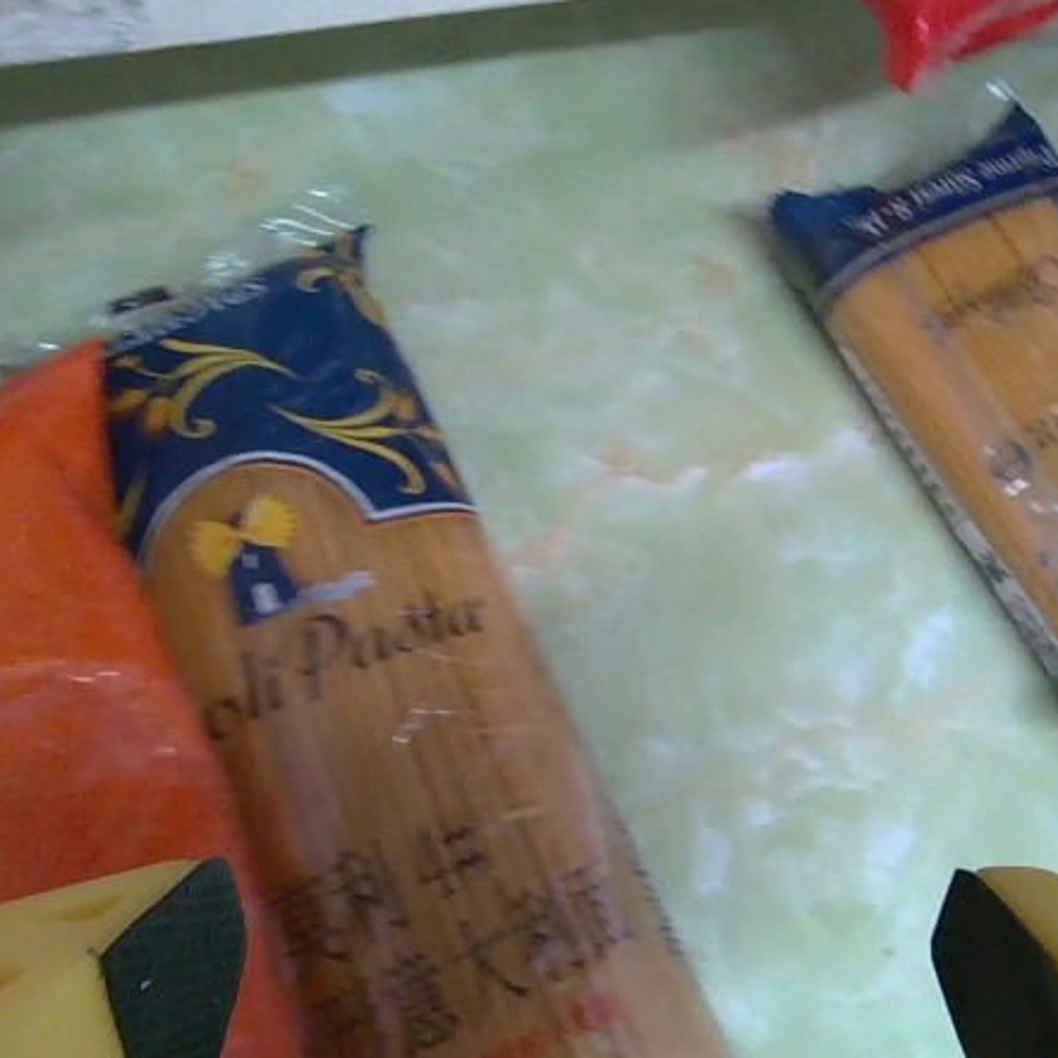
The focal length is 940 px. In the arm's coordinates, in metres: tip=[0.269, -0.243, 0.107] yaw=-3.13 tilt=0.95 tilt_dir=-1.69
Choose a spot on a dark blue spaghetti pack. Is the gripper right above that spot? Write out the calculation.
Dark blue spaghetti pack: at (396, 750)
Going straight down, the gripper lands at: (531, 902)
Offset right in the image: about -0.023 m
Offset up in the image: about 0.023 m
Image right, in the arm's axes = (cos(yaw), sin(yaw)) = (cos(-3.13), sin(-3.13)) = (-1.000, -0.012)
Image up, in the arm's axes = (-sin(yaw), cos(yaw)) = (0.012, -1.000)
Move = offset right * image right + offset up * image up = -0.023 * (-1.000, -0.012) + 0.023 * (0.012, -1.000) = (0.023, -0.023) m
Target = tip + move = (0.269, -0.243) + (0.023, -0.023) = (0.292, -0.266) m
Distance to move = sqrt(0.023^2 + (-0.023)^2) = 0.033 m
Lined up (within 0.02 m)? 0.033 >= 0.02, so no
